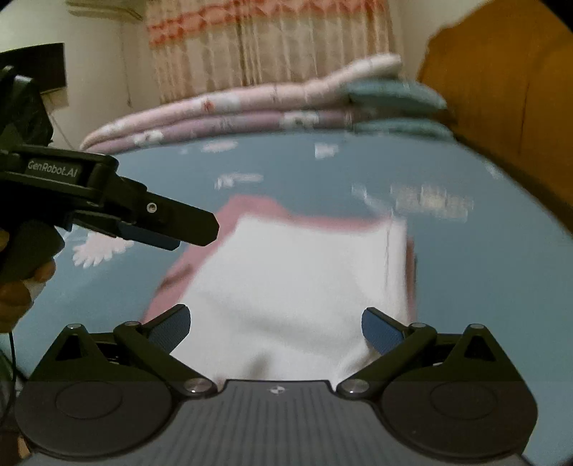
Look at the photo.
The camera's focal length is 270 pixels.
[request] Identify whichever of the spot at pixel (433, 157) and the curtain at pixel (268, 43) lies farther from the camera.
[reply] The curtain at pixel (268, 43) is farther.
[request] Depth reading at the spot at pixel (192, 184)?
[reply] 57 cm or so.
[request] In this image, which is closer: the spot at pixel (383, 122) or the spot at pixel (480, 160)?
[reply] The spot at pixel (480, 160), I think.
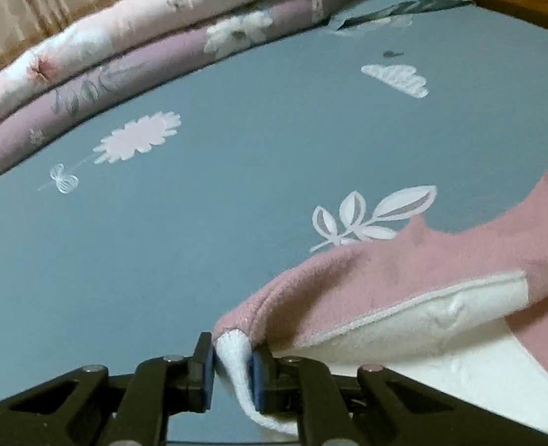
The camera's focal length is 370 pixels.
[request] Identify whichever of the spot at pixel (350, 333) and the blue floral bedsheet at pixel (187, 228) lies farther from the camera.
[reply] The blue floral bedsheet at pixel (187, 228) is farther.
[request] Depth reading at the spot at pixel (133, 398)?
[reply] 7 cm or so.
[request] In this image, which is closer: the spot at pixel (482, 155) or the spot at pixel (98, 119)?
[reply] The spot at pixel (482, 155), I think.
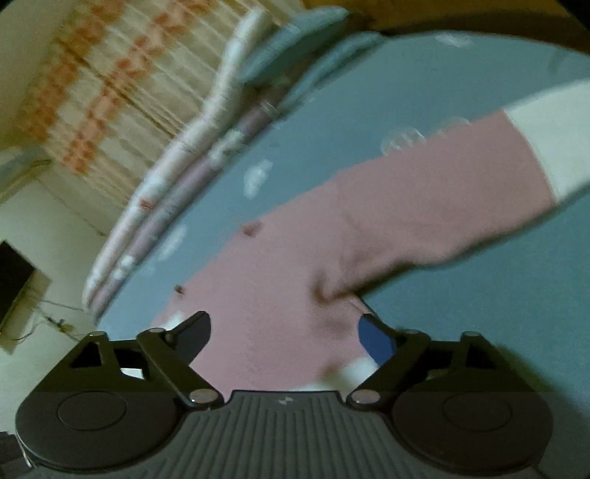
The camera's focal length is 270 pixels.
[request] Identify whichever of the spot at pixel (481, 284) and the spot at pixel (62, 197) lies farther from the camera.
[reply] The spot at pixel (62, 197) is farther.
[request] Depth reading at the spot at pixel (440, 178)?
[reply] 18 cm or so.
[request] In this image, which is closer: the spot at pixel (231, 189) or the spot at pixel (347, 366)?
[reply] The spot at pixel (347, 366), I think.
